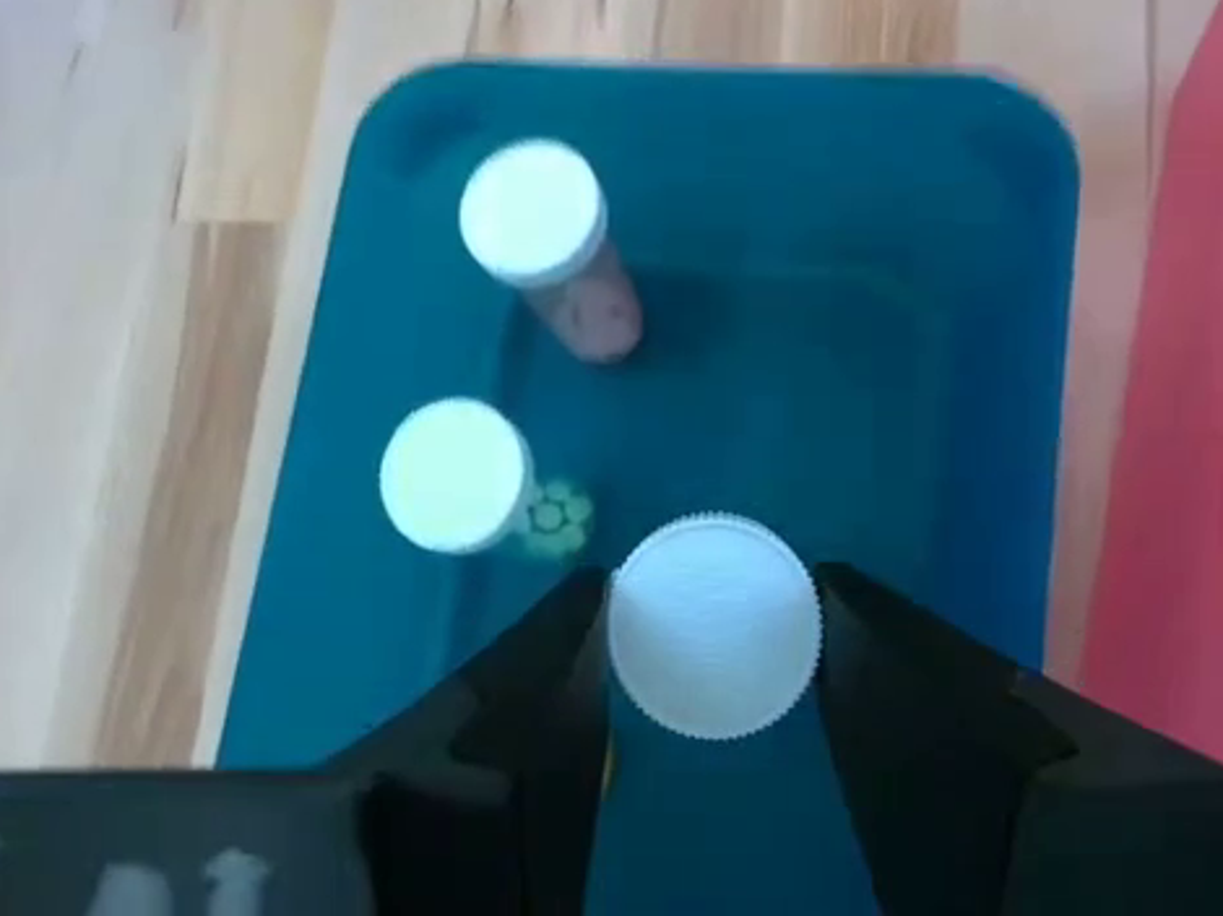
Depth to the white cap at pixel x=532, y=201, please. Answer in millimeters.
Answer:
152 mm
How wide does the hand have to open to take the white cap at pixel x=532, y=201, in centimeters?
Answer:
2.6 cm
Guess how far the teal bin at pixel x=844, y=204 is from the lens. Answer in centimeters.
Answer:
17.4 cm
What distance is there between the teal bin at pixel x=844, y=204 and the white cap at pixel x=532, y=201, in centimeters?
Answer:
6.6 cm
